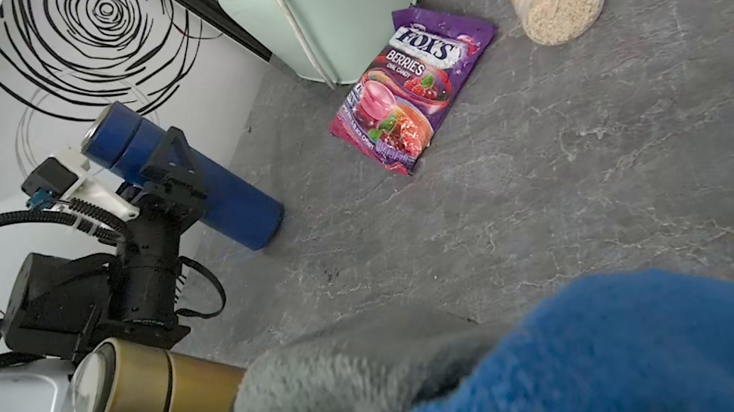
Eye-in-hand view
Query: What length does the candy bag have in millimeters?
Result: approx. 160 millimetres
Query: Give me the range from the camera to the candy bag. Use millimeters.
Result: approx. 499 millimetres
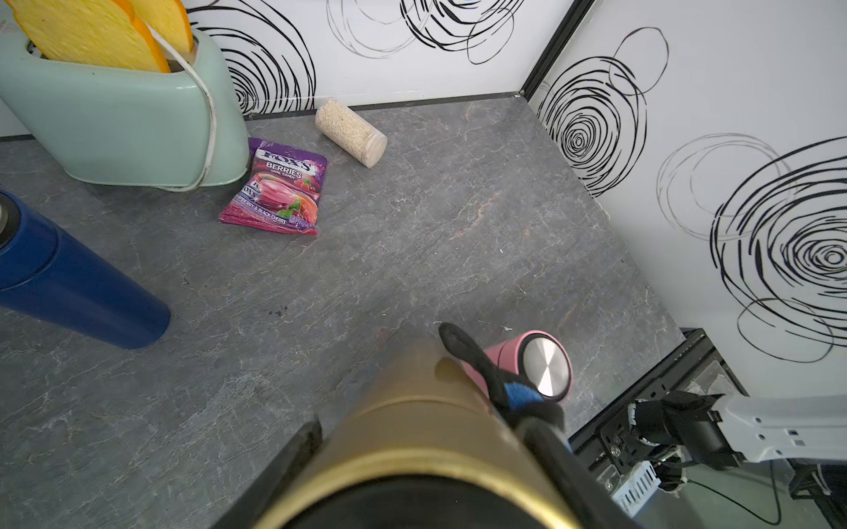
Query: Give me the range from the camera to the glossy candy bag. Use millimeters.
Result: approx. 454 millimetres
